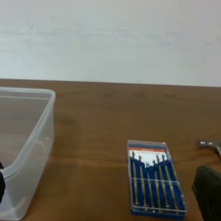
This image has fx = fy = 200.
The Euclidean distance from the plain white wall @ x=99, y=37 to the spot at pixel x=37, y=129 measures 0.391 m.
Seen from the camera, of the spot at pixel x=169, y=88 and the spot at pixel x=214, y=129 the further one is the spot at pixel x=169, y=88.
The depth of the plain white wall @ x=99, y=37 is 0.555 m.
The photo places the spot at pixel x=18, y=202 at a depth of 0.226 m.
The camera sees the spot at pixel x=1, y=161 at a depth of 0.311 m.
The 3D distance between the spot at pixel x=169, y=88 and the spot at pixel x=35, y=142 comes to 0.468 m.
